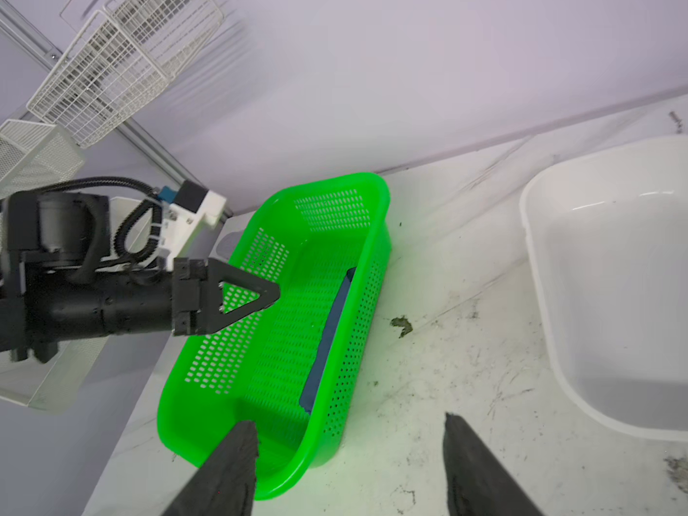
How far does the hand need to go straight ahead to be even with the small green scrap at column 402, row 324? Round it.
Around 27 cm forward.
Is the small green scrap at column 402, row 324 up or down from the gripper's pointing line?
Move down.
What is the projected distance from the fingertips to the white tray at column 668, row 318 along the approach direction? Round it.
16 cm.
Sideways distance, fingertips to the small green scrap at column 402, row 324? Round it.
Looks like 8 cm right.
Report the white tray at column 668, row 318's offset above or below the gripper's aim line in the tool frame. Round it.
The gripper should go 9 cm down.
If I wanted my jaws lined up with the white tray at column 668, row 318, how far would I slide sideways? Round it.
About 28 cm right, I think.
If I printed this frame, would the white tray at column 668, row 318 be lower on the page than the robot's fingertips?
No.
